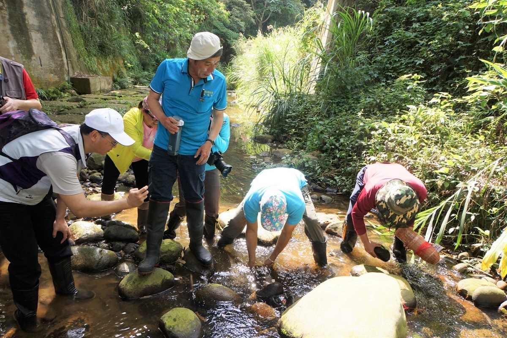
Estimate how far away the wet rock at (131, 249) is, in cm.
298.4
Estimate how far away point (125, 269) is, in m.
2.70
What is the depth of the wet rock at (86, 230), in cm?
303.3
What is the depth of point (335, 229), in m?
3.75
